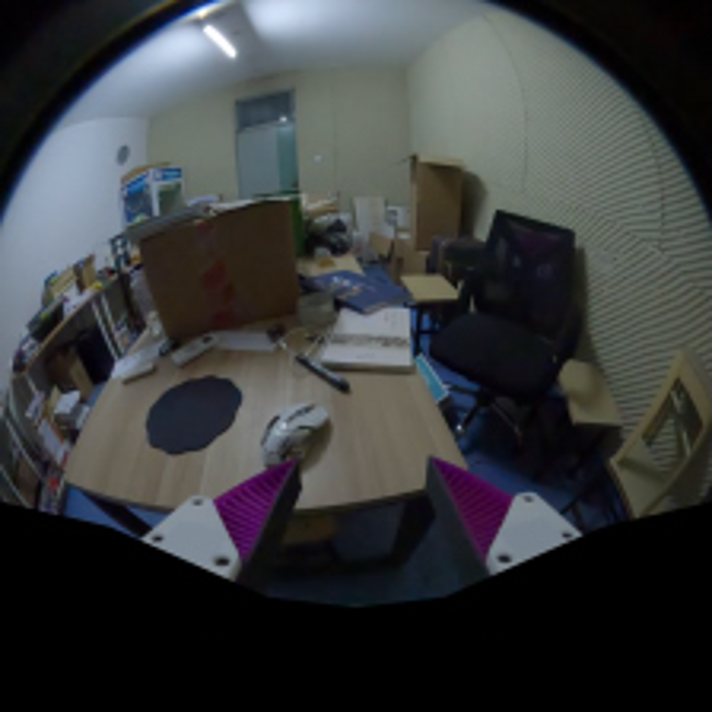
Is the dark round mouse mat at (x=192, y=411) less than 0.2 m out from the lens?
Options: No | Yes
No
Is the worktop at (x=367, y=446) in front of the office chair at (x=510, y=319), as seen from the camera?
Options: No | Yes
Yes
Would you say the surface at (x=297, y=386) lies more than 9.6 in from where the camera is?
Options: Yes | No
Yes
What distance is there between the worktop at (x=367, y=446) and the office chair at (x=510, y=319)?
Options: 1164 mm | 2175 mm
1164 mm
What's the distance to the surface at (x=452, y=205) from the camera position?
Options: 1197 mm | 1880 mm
1880 mm
